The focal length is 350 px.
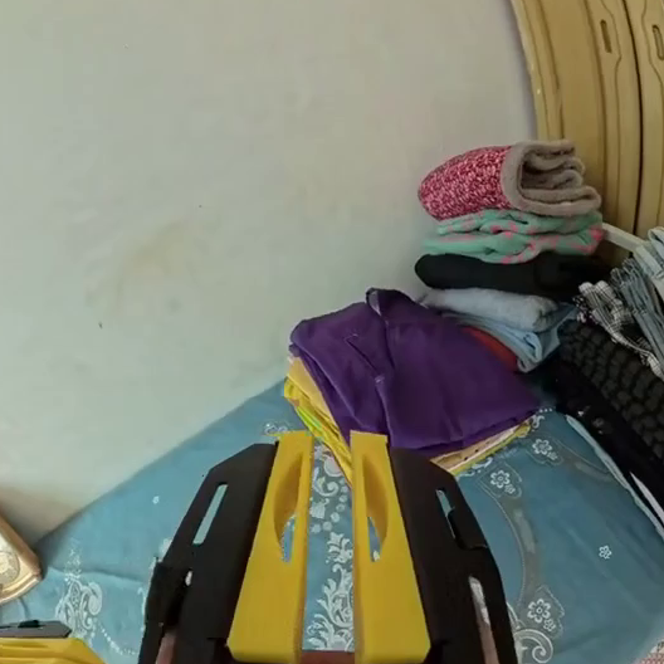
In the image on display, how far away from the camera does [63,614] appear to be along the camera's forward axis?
0.57m

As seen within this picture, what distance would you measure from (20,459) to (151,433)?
0.41 meters

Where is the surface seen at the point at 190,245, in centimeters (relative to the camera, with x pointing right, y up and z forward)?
(-30.8, 20.5, 76.2)

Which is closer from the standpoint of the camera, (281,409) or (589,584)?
(589,584)

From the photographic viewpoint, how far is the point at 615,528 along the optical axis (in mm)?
433

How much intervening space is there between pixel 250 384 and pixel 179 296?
314 mm

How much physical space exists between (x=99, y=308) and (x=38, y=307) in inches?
5.85

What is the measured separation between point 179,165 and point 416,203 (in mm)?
590

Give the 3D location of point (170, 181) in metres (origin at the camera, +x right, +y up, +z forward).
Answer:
(-0.329, 0.336, 0.694)

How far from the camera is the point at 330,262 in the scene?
91.4cm

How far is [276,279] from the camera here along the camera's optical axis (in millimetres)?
876

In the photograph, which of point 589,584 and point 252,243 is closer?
point 589,584

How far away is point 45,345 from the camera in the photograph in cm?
67.4

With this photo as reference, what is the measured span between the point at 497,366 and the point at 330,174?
1.863 feet

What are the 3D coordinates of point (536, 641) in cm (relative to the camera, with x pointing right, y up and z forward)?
(33.1, -44.2, 33.5)

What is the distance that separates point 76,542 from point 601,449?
1395mm

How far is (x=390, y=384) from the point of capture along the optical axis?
2.010 ft

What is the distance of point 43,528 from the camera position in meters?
0.78

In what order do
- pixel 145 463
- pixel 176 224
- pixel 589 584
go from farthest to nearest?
pixel 145 463, pixel 176 224, pixel 589 584

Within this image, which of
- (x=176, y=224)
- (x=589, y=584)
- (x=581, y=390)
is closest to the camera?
(x=589, y=584)

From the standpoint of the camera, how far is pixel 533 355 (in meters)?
0.68

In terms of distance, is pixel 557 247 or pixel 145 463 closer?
pixel 557 247

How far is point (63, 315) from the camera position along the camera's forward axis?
679mm
